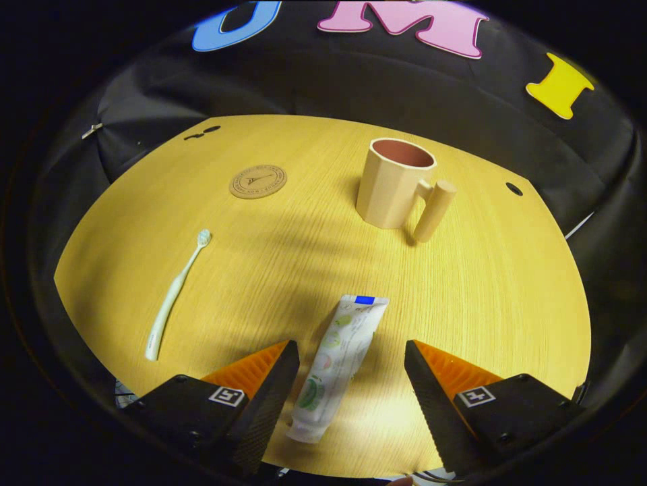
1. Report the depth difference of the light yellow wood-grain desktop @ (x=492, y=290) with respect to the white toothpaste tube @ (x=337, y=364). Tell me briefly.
55 millimetres farther.
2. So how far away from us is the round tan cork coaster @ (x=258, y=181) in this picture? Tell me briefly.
Around 318 millimetres.
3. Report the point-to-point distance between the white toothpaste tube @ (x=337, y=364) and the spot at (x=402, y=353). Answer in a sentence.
That's roughly 64 millimetres.
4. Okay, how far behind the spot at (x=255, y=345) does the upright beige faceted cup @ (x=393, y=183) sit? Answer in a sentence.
The upright beige faceted cup @ (x=393, y=183) is 39 millimetres farther back.
